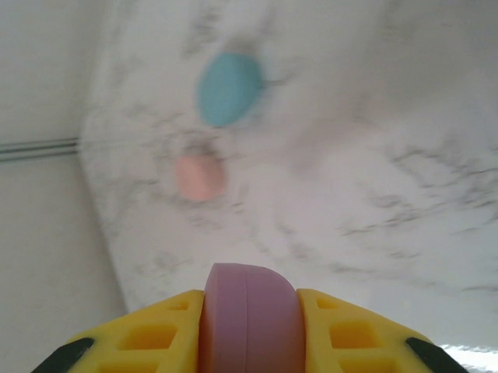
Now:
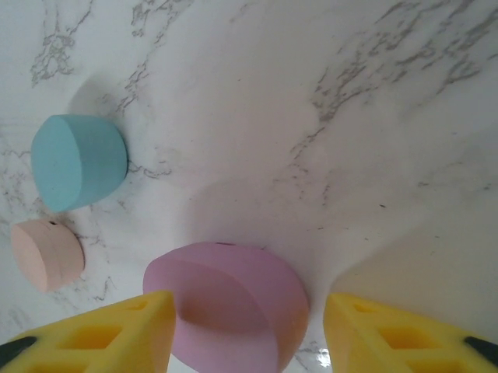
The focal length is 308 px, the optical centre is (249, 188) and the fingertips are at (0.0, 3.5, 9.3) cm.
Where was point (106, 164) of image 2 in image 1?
[248, 85]
